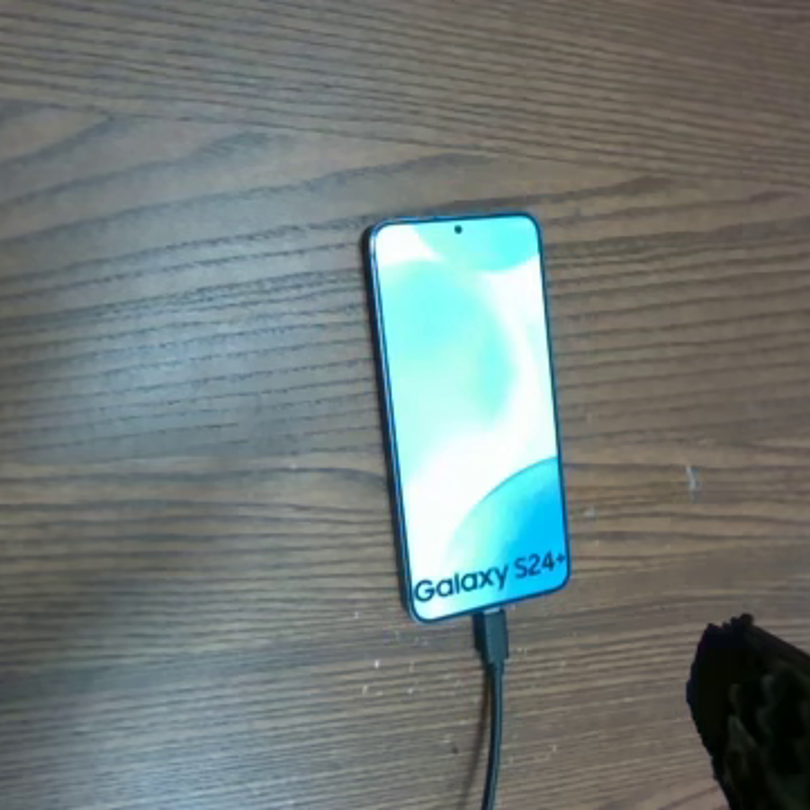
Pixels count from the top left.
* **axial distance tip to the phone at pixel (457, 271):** 20.5 cm
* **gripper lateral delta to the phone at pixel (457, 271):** 5.6 cm right
